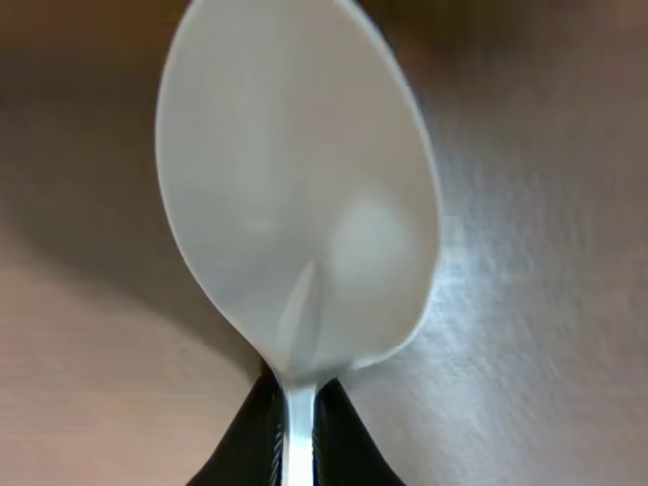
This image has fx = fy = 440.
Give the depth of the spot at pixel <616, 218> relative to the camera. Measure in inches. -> 2.8in
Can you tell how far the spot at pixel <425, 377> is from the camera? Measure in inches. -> 3.7in
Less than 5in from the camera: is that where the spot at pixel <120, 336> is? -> yes
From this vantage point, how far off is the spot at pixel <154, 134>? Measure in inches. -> 2.3in
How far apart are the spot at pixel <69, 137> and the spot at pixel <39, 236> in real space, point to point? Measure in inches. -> 0.8in
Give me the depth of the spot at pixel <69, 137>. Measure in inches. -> 2.3in
